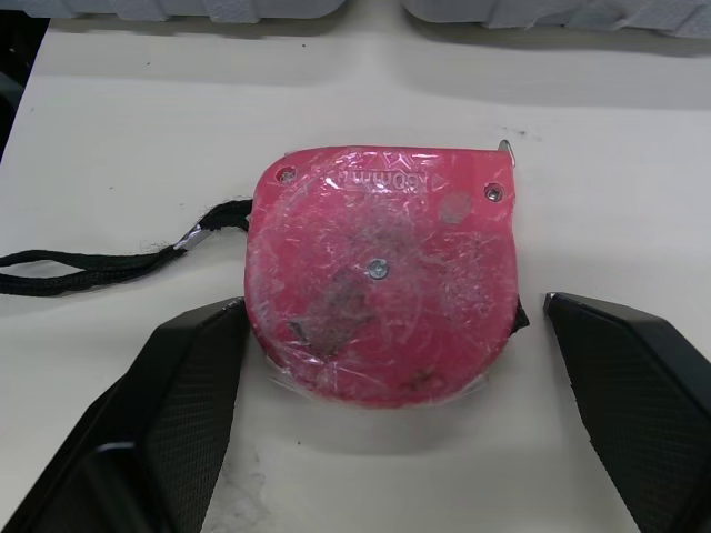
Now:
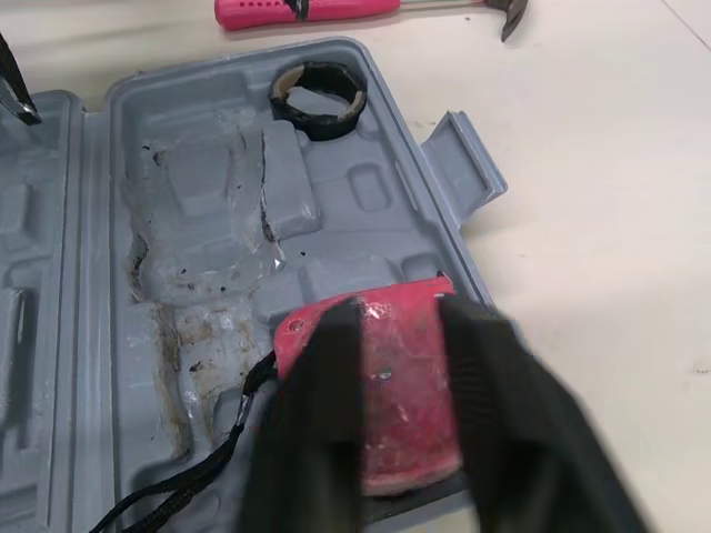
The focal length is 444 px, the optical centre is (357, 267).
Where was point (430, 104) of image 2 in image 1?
out of view
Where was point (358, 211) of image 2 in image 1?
out of view
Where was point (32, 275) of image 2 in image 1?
out of view
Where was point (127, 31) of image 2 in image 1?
out of view
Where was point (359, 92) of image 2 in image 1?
out of view
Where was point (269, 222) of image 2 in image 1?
out of view
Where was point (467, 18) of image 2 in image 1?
out of view
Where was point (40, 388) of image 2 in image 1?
out of view
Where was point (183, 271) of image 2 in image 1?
out of view
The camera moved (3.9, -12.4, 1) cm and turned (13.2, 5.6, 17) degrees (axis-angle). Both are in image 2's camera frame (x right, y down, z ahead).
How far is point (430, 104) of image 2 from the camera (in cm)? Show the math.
Same point in image 1: out of view, so can't triangulate
Depth by eye: about 23.2 cm
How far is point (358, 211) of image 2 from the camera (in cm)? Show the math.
Same point in image 1: out of view, so can't triangulate
Depth by eye: about 17.9 cm
